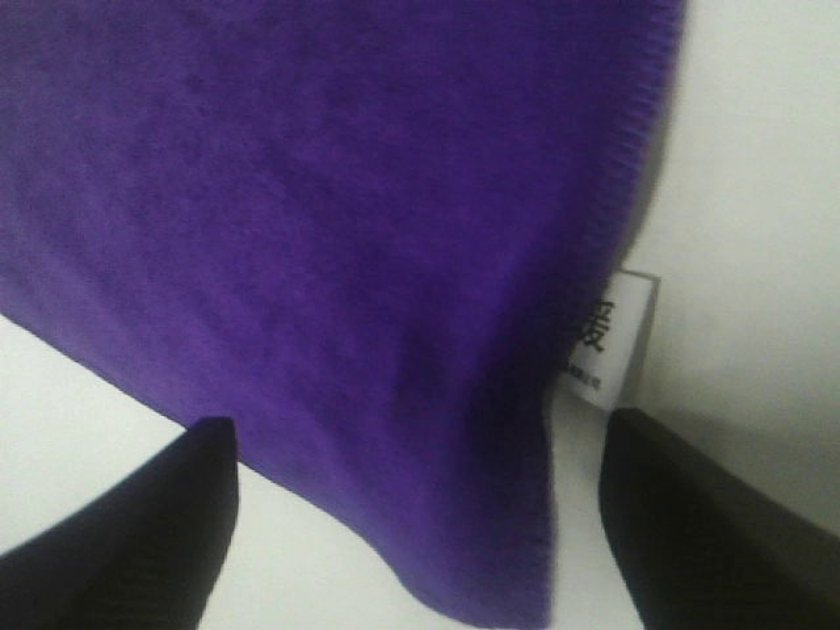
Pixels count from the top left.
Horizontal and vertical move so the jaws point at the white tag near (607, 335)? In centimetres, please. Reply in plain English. The alignment correction needed for the white tag near (607, 335) in the tool frame is 3.1cm to the right and 2.6cm up.
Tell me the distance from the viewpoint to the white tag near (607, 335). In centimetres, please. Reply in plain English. The distance between the lens and the white tag near (607, 335) is 11.1cm.
